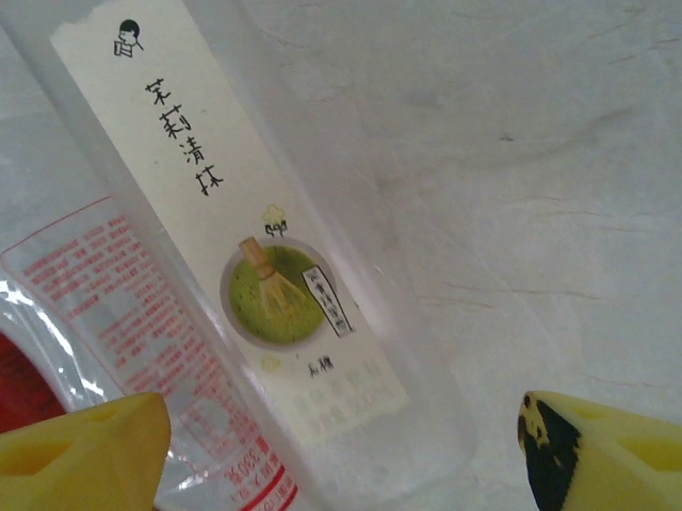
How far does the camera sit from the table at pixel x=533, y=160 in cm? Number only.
15.4
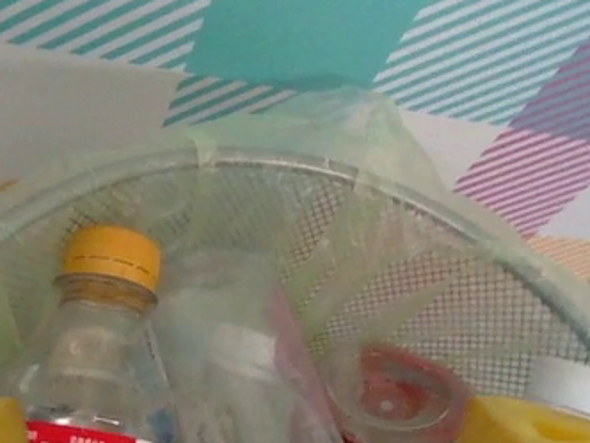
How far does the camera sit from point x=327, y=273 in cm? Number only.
28.5
